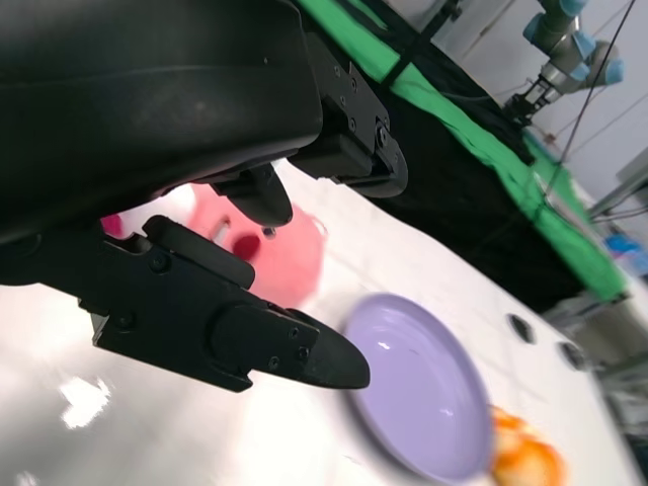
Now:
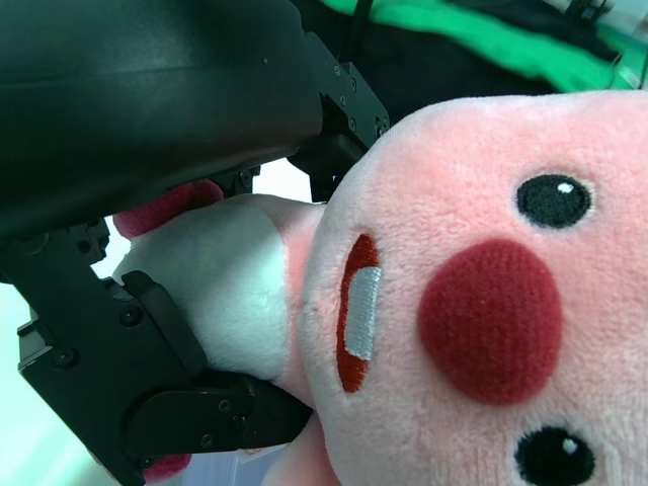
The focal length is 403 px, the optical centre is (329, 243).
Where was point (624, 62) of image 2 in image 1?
[535, 166]
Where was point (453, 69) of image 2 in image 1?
[436, 143]
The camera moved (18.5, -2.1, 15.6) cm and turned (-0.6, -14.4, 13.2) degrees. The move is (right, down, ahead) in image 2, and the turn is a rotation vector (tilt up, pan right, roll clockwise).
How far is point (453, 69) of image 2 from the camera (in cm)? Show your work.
Same point in image 1: (436, 143)
Lens distortion: small
Without the rotation = (436, 143) rotated by (0.6, 14.4, -13.2) degrees = (524, 92)
Disparity in x = 524 − 453 = 71 px
Pixels from centre = 524 − 329 = 195 px
Depth = (focal length × move right − pixels from centre × move ahead) / disparity = (403 × 18.5 − 195 × 15.6) / 71 = (7455.5 − 3042) / 71 = 4413.5 / 71 = 62.2 cm
